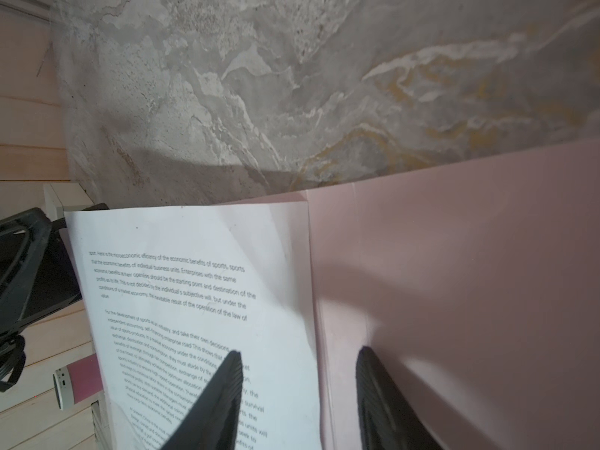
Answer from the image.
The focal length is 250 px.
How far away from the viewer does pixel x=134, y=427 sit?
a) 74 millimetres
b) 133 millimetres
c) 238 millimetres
c)
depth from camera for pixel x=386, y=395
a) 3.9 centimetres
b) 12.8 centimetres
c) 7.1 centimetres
c)
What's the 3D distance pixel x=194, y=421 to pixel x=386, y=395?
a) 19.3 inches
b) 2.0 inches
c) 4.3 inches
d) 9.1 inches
b)
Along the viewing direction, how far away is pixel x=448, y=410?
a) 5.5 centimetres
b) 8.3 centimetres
b)
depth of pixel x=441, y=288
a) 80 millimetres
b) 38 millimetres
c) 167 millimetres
a)
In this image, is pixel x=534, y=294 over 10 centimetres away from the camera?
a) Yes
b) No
b)
